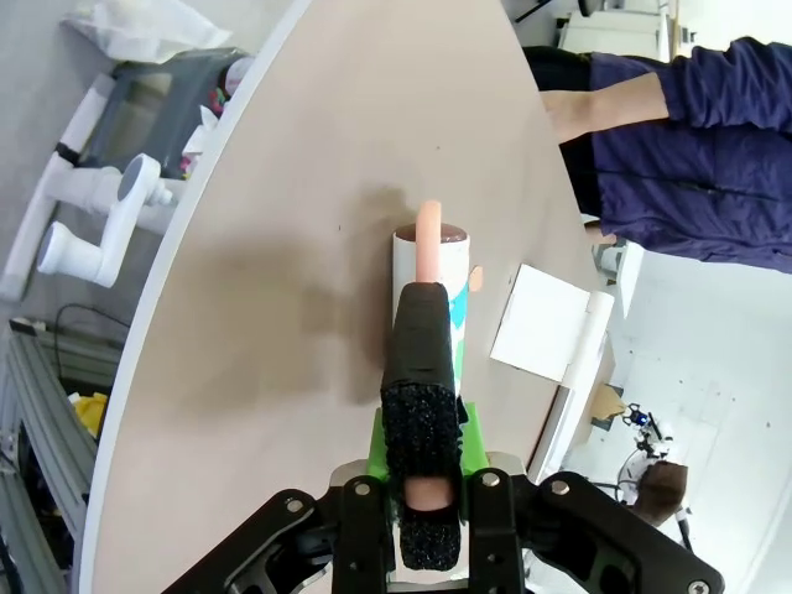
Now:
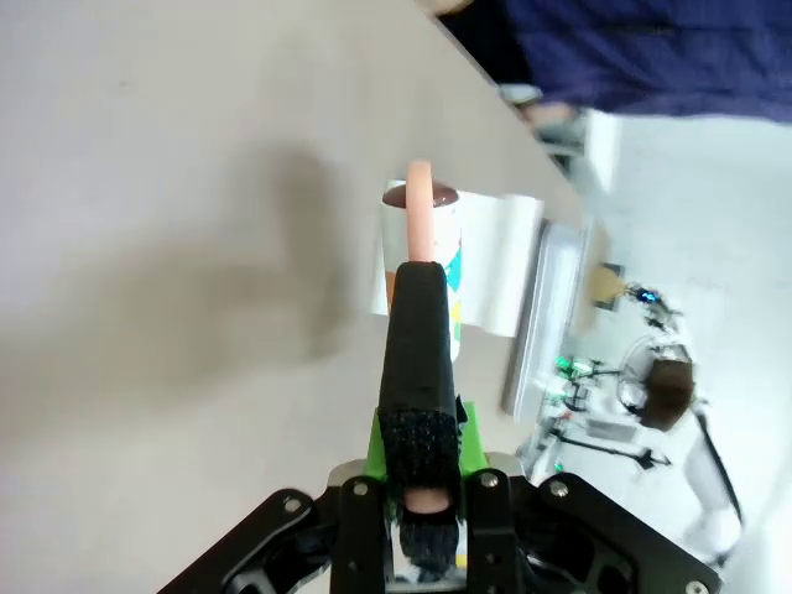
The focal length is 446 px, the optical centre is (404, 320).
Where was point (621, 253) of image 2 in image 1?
[621, 377]
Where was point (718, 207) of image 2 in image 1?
[721, 345]
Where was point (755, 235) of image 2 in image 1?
[753, 375]
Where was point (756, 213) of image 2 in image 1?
[757, 354]
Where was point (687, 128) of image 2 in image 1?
[705, 265]
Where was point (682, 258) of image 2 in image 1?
[679, 389]
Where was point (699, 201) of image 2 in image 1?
[705, 337]
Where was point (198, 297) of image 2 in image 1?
hidden
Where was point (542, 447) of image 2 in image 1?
hidden
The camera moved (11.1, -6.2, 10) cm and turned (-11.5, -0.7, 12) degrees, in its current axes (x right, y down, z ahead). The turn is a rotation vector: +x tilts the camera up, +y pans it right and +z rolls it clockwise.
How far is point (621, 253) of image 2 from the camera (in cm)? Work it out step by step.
Same point in image 1: (621, 377)
Lens distortion: too large to triangulate
Depth by eye ≈ 384.1 cm
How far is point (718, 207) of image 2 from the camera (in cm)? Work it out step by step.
Same point in image 1: (721, 345)
Lens distortion: too large to triangulate
Depth by eye ≈ 325.8 cm
